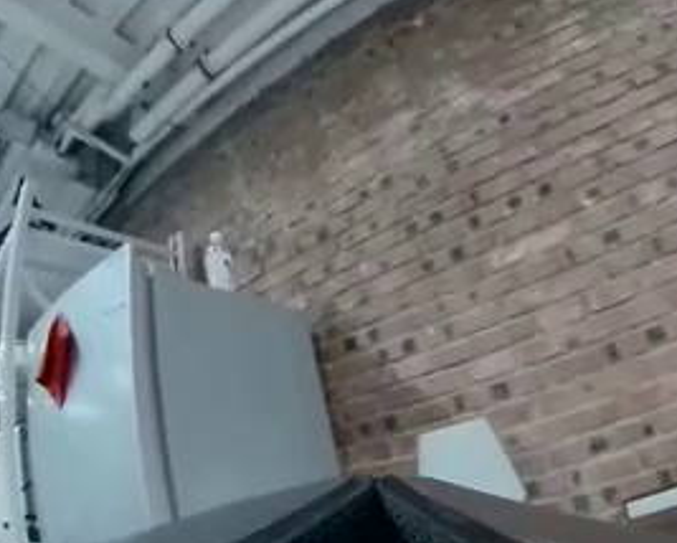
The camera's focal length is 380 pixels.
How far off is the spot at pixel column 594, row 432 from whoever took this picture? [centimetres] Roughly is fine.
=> 67 cm
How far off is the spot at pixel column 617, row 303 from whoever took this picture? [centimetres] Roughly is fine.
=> 70 cm
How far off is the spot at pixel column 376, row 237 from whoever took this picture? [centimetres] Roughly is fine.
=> 106 cm
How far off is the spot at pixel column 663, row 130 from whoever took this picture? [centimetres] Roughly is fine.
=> 71 cm
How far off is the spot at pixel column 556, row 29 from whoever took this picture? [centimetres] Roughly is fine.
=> 91 cm
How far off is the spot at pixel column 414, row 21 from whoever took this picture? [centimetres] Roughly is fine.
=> 118 cm
